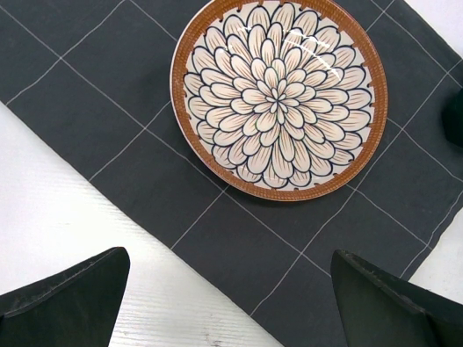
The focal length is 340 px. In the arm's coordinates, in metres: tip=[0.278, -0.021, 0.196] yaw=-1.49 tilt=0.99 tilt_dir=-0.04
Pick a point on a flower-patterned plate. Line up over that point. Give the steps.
Flower-patterned plate: at (279, 92)
Where the gripper would land: (203, 252)
Gap right in the picture: about 0.072 m
Gap up in the picture: about 0.158 m
Picture right, in the arm's axes = (cos(yaw), sin(yaw)) = (cos(-1.49), sin(-1.49)) = (0.081, -0.997)
Picture up, in the arm's axes = (-sin(yaw), cos(yaw)) = (0.997, 0.081)
Move = gap right * picture right + gap up * picture up = 0.072 * (0.081, -0.997) + 0.158 * (0.997, 0.081) = (0.163, -0.059) m
Goal = tip + move = (0.278, -0.021) + (0.163, -0.059) = (0.441, -0.080) m
Length of the move = sqrt(0.163^2 + (-0.059)^2) = 0.173 m
Already lined up (within 0.02 m)? 0.173 >= 0.02, so no
